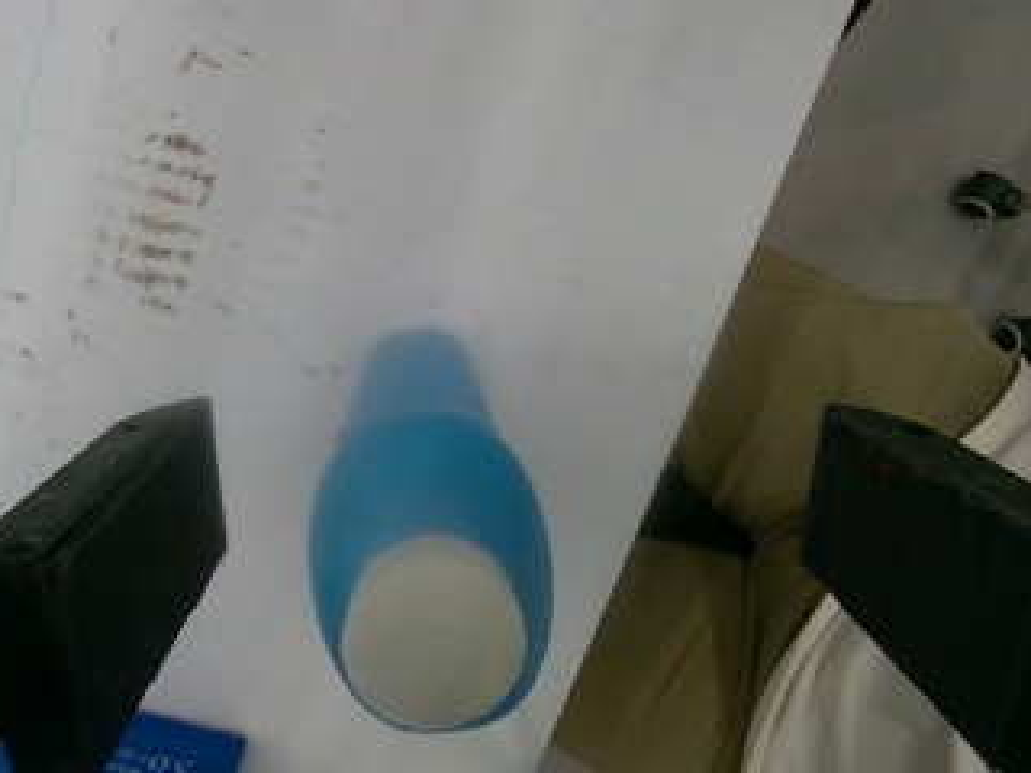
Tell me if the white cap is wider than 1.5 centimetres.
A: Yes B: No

A: Yes

